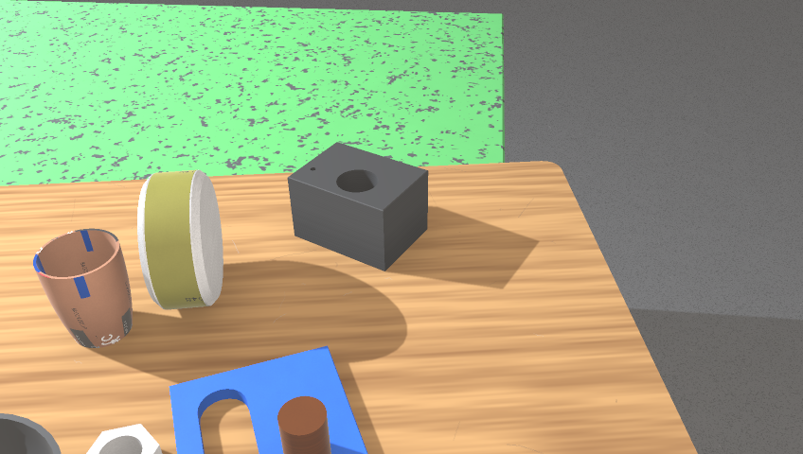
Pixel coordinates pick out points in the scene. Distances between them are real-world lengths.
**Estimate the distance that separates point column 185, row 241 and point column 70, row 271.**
Approx. 8.6 cm

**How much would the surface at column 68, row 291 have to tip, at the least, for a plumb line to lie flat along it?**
Approx. 1°

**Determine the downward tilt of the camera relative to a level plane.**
Approx. 36°

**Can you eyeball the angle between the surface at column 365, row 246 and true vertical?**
Approx. 0°

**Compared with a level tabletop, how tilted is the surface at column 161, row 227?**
Approx. 44°

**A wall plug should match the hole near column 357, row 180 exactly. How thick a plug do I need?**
Approx. 2.9 cm

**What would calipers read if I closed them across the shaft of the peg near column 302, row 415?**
Approx. 2.3 cm

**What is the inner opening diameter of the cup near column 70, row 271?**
Approx. 4.3 cm

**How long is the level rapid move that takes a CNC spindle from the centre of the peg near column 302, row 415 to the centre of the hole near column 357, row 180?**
Approx. 19.0 cm

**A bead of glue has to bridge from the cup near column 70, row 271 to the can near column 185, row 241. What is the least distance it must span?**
Approx. 1.3 cm

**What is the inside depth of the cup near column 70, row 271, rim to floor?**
Approx. 5.6 cm

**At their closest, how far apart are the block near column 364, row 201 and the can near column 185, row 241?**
Approx. 4.9 cm

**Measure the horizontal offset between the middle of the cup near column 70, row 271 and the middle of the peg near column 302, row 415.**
Approx. 17.1 cm

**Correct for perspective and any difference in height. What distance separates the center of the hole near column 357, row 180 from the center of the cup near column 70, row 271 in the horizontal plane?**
Approx. 17.9 cm

